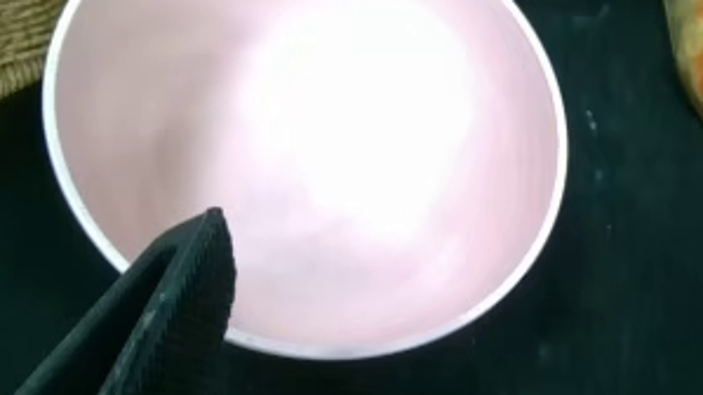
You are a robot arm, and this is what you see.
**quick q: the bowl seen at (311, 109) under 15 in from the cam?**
yes

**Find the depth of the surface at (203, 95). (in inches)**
Roughly 10.8 in.

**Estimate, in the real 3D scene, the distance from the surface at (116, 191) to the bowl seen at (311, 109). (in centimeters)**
The distance is about 8.1 cm.

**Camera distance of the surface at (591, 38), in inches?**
About 13.5 in from the camera.

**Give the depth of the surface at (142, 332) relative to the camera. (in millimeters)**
92 mm or so.

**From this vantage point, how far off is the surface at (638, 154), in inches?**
About 12.7 in from the camera.

